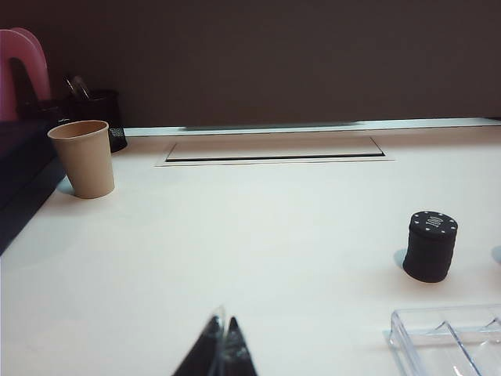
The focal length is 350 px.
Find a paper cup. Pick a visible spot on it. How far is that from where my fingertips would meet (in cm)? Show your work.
Where the fingertips would meet: pixel (222, 331), depth ≈ 9.5 cm
Paper cup: pixel (83, 157), depth ≈ 46.3 cm
Ahead = object depth − fingertip depth = 46.3 − 9.5 = 36.8 cm
Right of the fingertips ≈ -21.6 cm
Down from the fingertips ≈ -7.9 cm
Straight-line distance = √(ahead² + right² + down²) = √(36.8² + (-21.6)² + (-7.9)²) = 43.4 cm
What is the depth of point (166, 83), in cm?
66.2
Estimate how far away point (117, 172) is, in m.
0.57
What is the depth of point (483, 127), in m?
0.70
